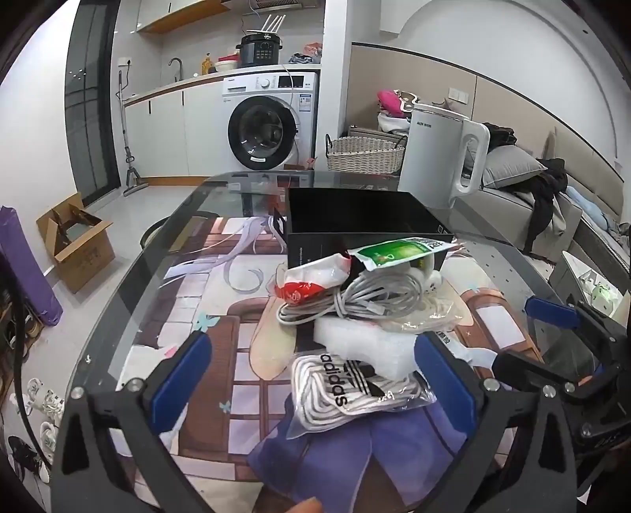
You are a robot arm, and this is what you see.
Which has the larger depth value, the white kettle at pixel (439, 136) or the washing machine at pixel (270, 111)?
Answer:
the washing machine
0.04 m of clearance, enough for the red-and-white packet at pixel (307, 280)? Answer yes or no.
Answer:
yes
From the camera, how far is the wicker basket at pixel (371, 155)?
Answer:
about 1.113 m
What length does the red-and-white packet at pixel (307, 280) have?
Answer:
about 0.064 m
